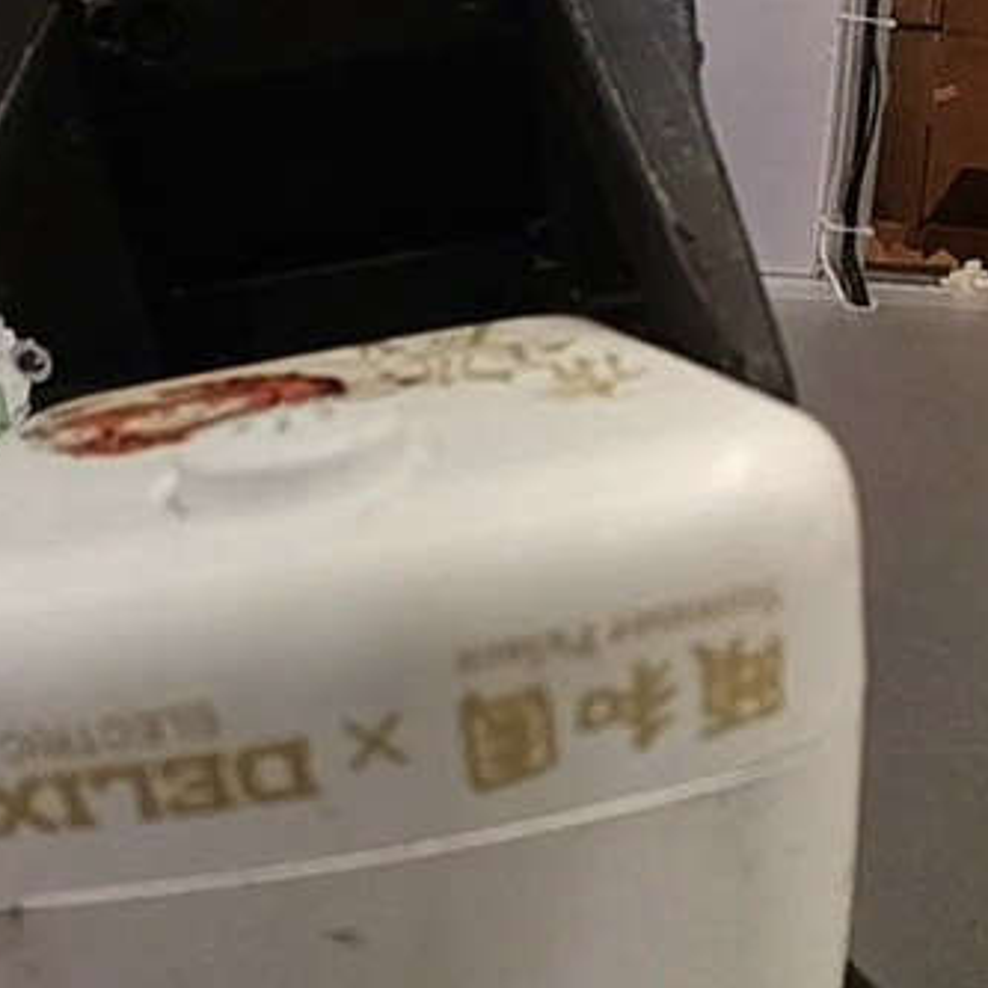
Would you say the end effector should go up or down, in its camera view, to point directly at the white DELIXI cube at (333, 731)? up
